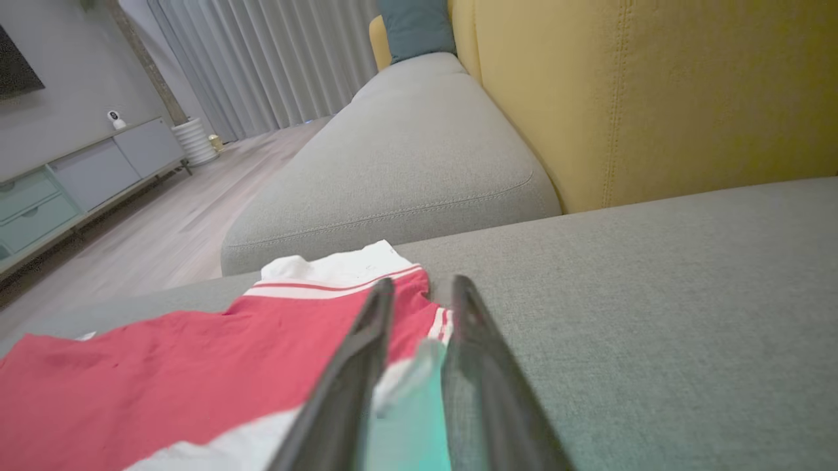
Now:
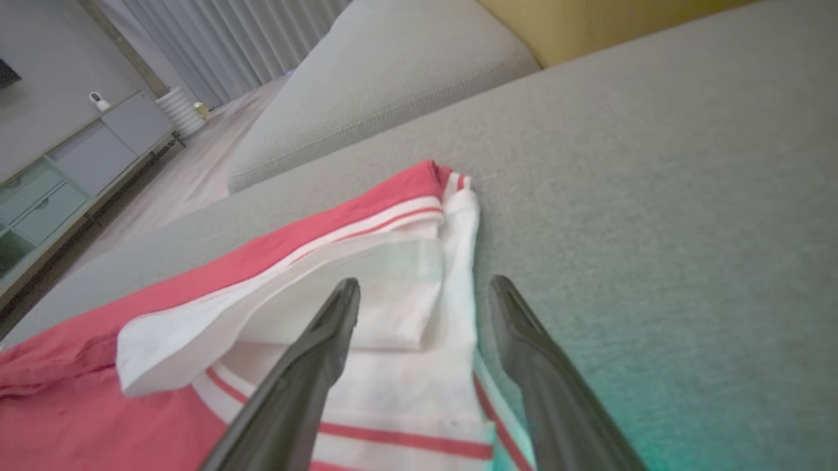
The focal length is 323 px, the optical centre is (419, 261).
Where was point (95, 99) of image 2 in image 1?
[113, 118]
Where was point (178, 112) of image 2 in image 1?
[192, 142]
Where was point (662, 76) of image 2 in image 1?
[707, 287]
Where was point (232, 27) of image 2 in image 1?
[261, 74]
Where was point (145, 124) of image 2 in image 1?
[156, 149]
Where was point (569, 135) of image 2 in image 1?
[610, 354]
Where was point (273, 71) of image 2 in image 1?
[292, 118]
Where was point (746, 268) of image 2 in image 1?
out of view
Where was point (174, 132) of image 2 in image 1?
[183, 159]
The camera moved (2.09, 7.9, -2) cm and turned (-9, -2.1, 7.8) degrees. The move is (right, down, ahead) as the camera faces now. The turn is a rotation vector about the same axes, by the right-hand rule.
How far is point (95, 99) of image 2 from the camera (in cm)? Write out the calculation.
Match in image 1: (113, 118)
Lens distortion: too large to triangulate
Depth ≈ 231.6 cm
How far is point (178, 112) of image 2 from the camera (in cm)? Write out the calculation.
Match in image 1: (192, 142)
Lens distortion: small
With the camera's turn undone = (192, 142) rotated by (9, 2.1, -7.8) degrees = (177, 118)
Shift in y = 118 − 112 = 6 px, too small to triangulate
Depth ≈ 273.5 cm
